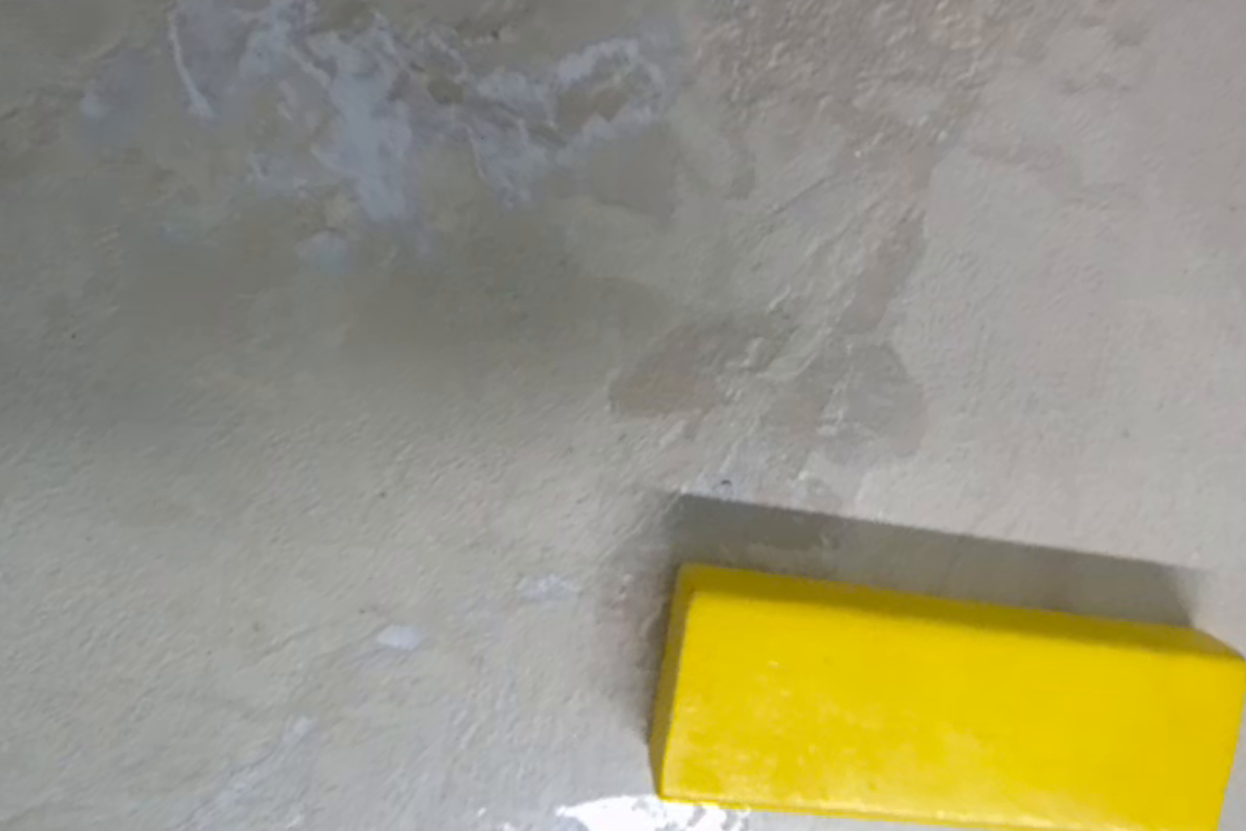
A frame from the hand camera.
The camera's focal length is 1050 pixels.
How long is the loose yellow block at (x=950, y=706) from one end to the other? 3.6 in
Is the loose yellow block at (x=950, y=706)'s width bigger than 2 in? No
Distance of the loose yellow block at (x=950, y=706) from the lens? 6.2 in
